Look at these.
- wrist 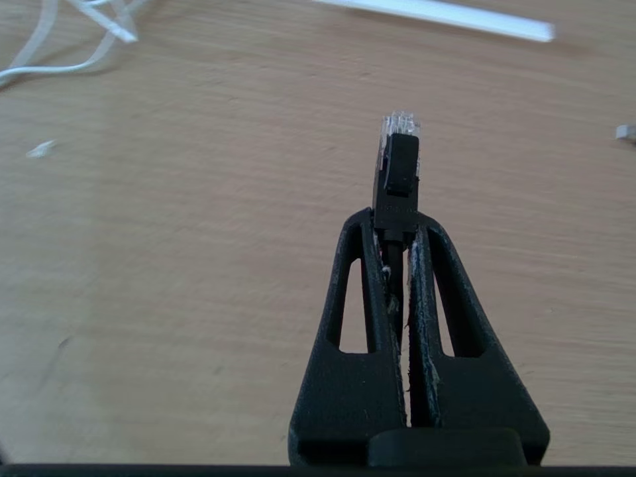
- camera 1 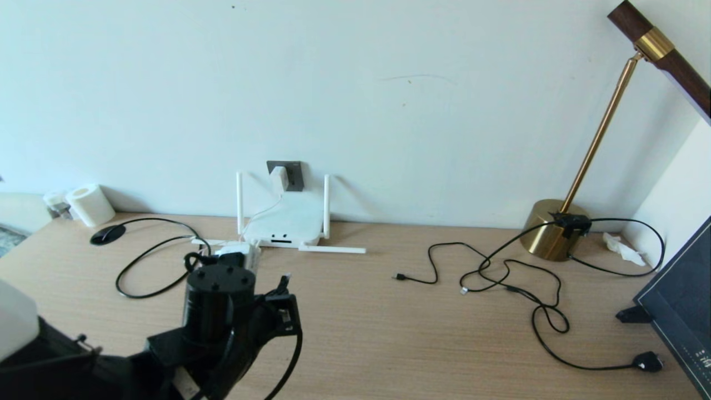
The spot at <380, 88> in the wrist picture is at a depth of 296 millimeters.
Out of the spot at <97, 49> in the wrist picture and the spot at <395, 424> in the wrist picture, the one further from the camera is the spot at <97, 49> in the wrist picture.
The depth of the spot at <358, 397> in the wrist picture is 75 millimeters.
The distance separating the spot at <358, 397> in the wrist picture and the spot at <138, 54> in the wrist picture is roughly 285 millimeters.
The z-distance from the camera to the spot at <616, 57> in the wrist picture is 327 millimeters.
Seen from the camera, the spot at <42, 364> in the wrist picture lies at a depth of 237 millimeters.
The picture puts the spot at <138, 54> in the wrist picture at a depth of 288 millimeters.
